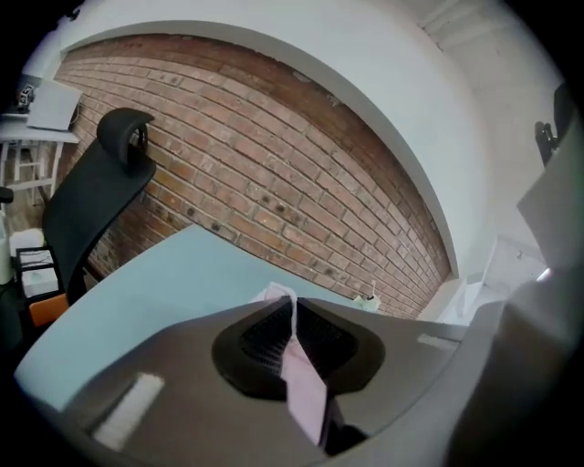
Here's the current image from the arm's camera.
From the viewpoint, the surface at x=350, y=304 is farther than the surface at x=195, y=292 by approximately 396 mm.
From the viewpoint, the surface at x=328, y=244 is farther than the surface at x=197, y=209 by approximately 130 mm.
As far as I can tell, the surface at x=224, y=129 is 376 mm from the camera.
From the viewpoint of this photo, the surface at x=258, y=244 is 509 mm away.
Relative to the camera, the surface at x=312, y=154 sits at a depth of 452 mm.
The 3D distance between the surface at x=258, y=244 and the surface at x=224, y=129 comes to 430 mm.
